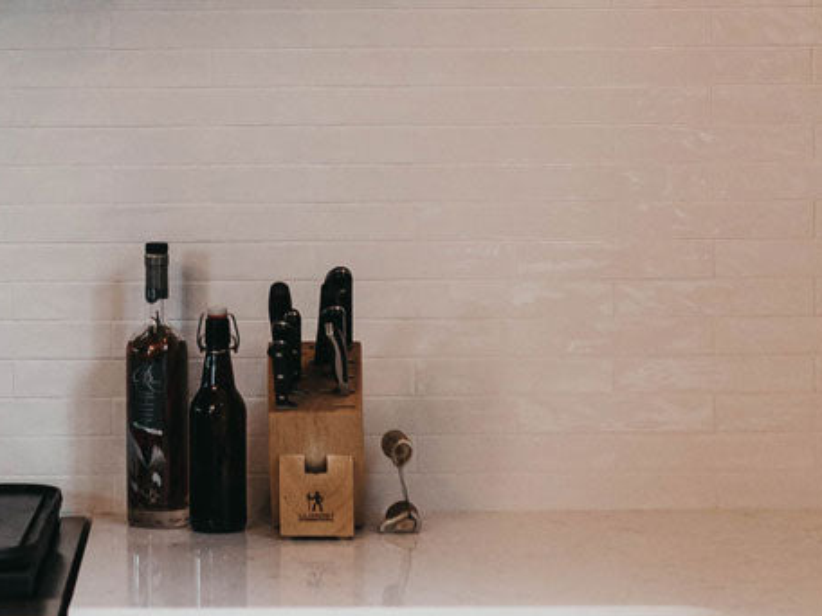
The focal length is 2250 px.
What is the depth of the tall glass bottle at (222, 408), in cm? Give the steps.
Opposite edges: (219, 310), (218, 534)
Real span ≈ 27.6 cm
Span in the image = √((219 − 218)² + (534 − 310)²) = 224 px
Depth = focal length × real span / span in the image = 2250 × 27.6 / 224 = 277.2 cm
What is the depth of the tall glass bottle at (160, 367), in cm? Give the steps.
Opposite edges: (157, 240), (157, 529)
Real span ≈ 35.9 cm
Span in the image = 529 − 240 = 289 px
Depth = focal length × real span / span in the image = 2250 × 35.9 / 289 = 279.5 cm
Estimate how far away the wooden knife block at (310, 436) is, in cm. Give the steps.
Opposite edges: (313, 342), (319, 538)
Real span ≈ 24.0 cm
Span in the image = √((319 − 313)² + (538 − 342)²) = 196 px
Depth = focal length × real span / span in the image = 2250 × 24.0 / 196 = 275.5 cm
